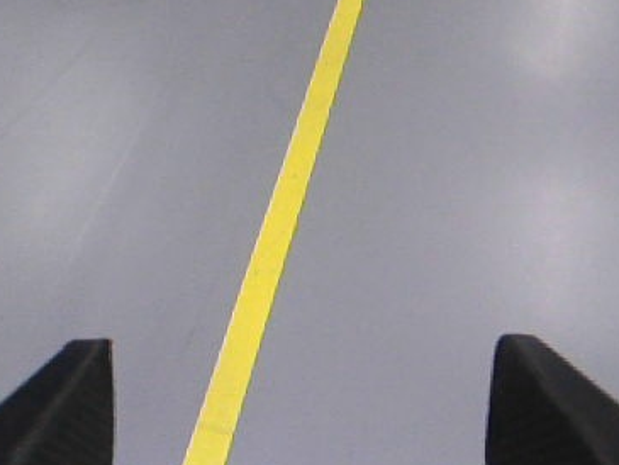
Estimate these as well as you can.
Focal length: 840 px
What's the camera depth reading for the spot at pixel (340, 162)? 1.52 metres
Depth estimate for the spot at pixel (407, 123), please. 1.59 metres
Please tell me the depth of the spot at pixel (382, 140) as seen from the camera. 1.56 metres
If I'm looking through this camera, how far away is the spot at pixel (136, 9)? 1.82 metres
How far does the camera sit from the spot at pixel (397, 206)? 1.45 metres
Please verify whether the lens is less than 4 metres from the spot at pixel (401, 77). Yes
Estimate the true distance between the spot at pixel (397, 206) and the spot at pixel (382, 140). 0.17 metres
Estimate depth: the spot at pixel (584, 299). 1.33 metres
